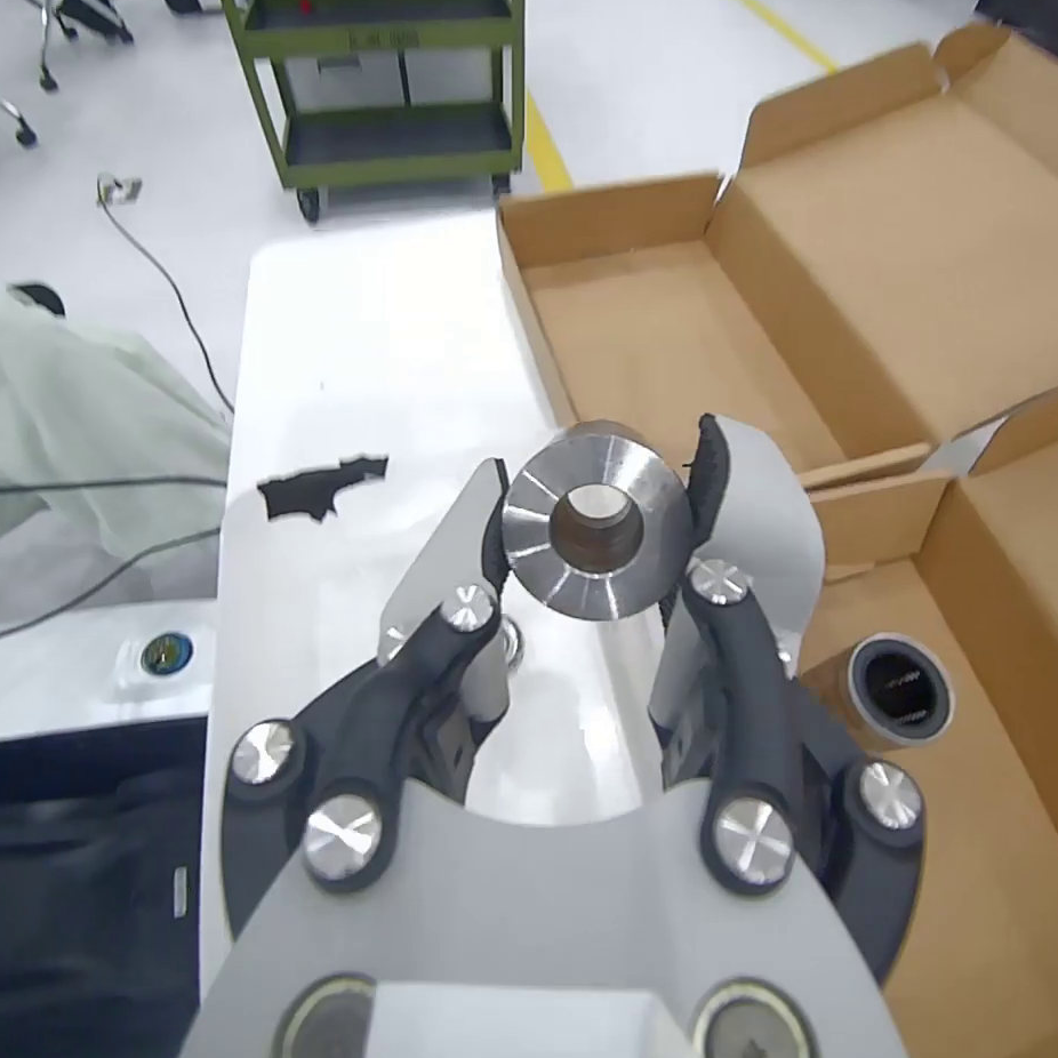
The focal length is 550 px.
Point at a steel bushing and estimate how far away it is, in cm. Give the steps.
Location: (591, 532)
Endpoints: (530, 593), (662, 462)
Span in the image = √((662 - 530)² + (593 - 462)²) = 186 px
Real span ≈ 3.7 cm
Depth = focal length × real span / span in the image = 550 × 3.7 / 186 = 10.9 cm
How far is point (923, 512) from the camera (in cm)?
32.8
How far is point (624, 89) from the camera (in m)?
1.938
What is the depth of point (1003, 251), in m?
0.374
